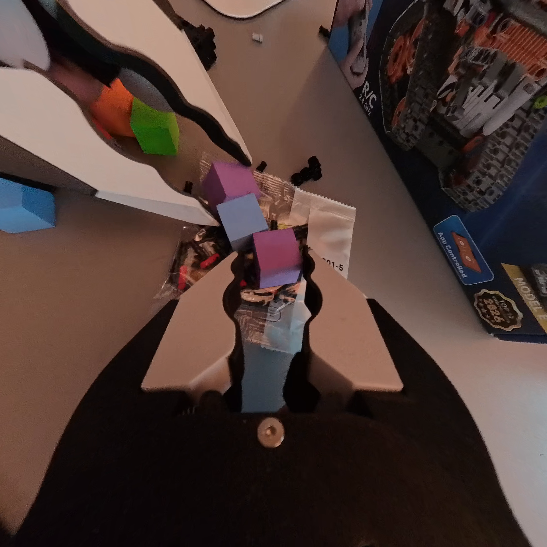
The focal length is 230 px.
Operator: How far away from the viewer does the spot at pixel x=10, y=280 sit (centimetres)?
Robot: 14.1 cm
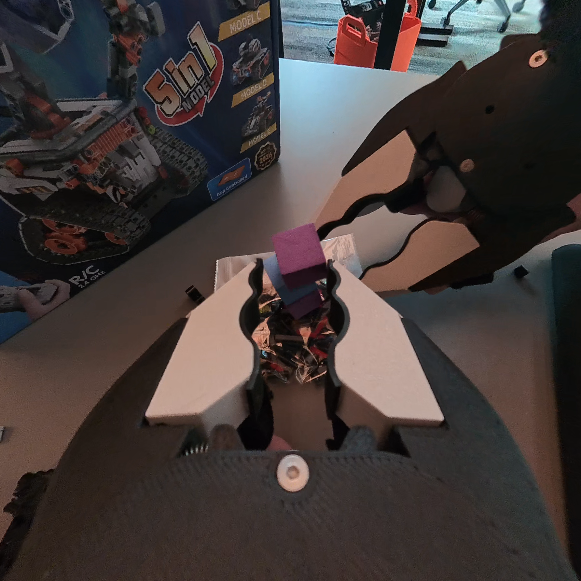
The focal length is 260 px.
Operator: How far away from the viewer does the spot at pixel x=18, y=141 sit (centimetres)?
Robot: 14.3 cm
